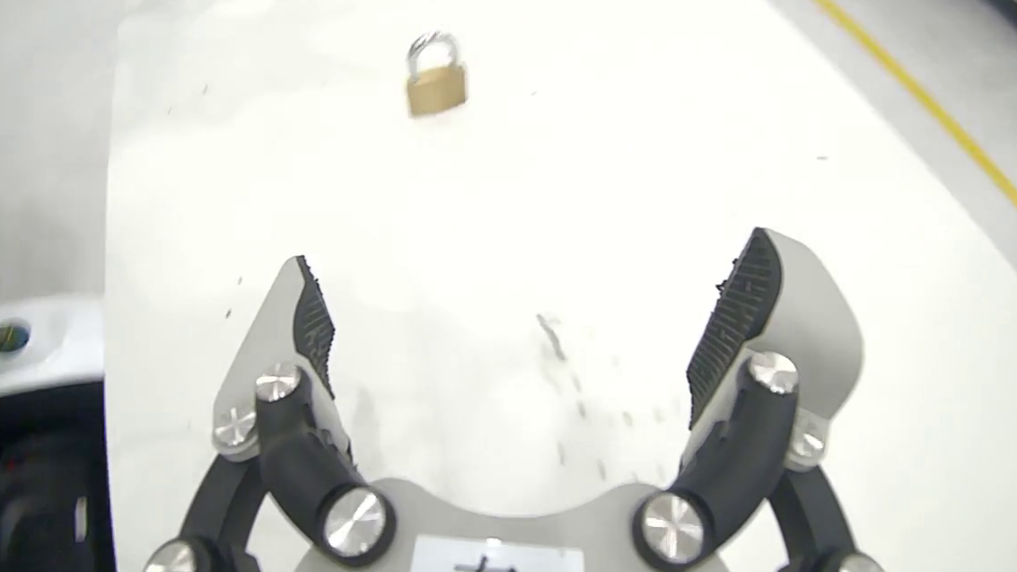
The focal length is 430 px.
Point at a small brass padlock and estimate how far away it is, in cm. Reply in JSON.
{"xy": [440, 87], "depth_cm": 30.7}
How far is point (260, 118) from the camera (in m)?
0.312
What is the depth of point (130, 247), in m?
0.257
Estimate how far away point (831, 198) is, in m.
0.312
